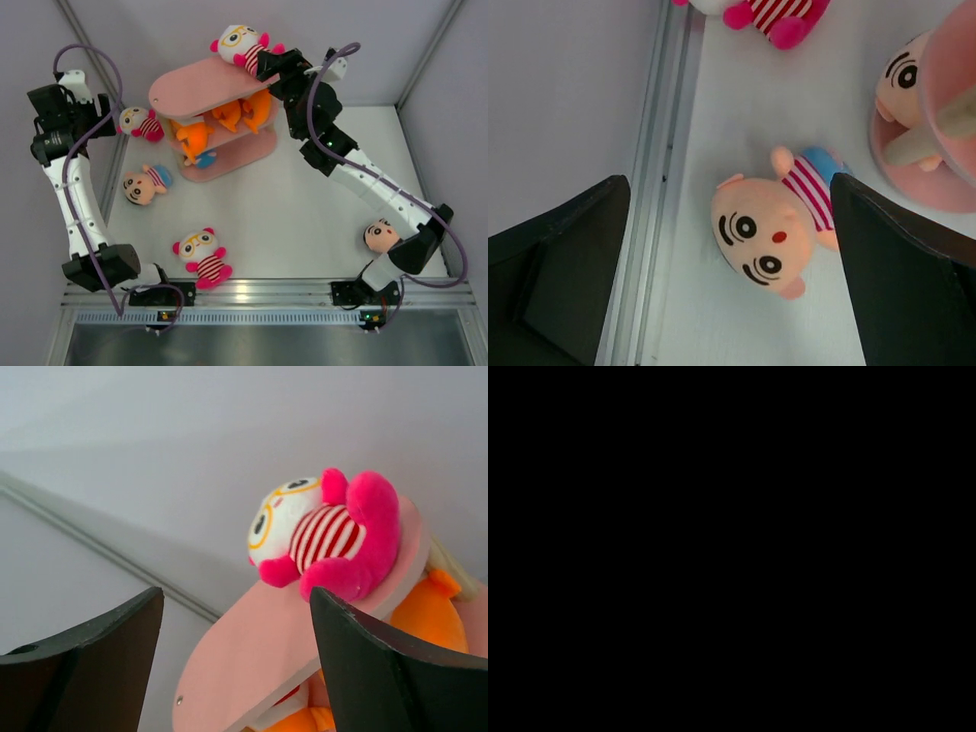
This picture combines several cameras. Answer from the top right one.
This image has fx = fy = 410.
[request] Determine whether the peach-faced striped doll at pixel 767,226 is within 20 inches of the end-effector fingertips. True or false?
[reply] True.
